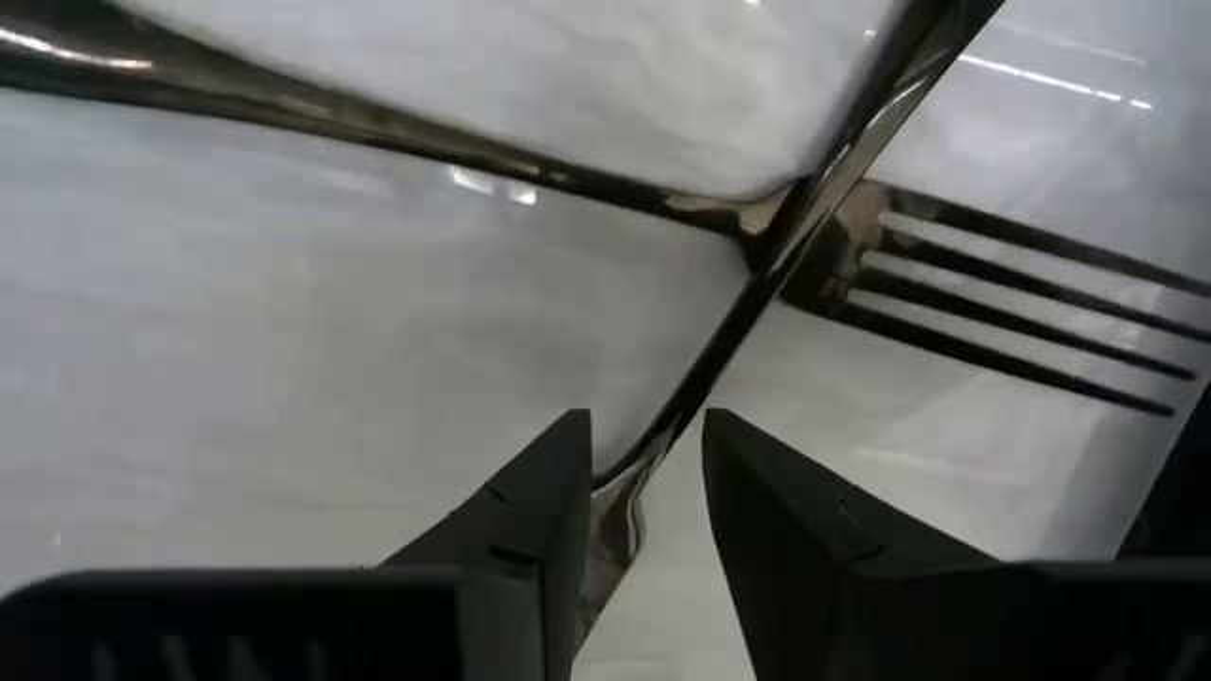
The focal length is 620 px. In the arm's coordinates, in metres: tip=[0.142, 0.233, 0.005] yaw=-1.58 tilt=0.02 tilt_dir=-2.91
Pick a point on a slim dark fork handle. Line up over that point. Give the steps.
Slim dark fork handle: at (651, 445)
Going straight down, the gripper lands at: (663, 421)
Error right in the picture ≈ -0.003 m
Error up in the picture ≈ -0.005 m
Picture right, in the arm's axes = (cos(yaw), sin(yaw)) = (cos(-1.58), sin(-1.58)) = (-0.009, -1.000)
Picture up, in the arm's axes = (-sin(yaw), cos(yaw)) = (1.000, -0.009)
Move = error right × picture right + error up × picture up = -0.003 × (-0.009, -1.000) + (-0.005) × (1.000, -0.009) = (-0.005, 0.003) m
New position = tip + move = (0.142, 0.233) + (-0.005, 0.003) = (0.137, 0.236) m
Distance to move = √((-0.005)² + 0.003²) = 0.006 m
Lined up before moving (within 0.02 m)? 0.006 < 0.02, so yes
